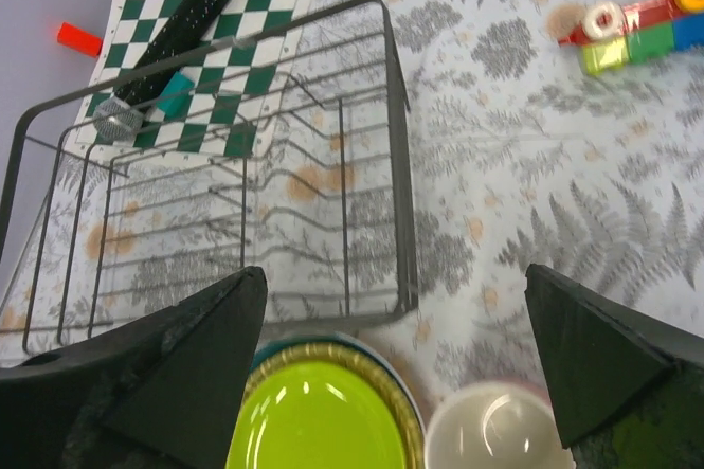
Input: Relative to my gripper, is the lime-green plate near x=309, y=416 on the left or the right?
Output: Left.
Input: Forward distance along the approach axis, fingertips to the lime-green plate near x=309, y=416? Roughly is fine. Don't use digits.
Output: Twenty-eight millimetres.
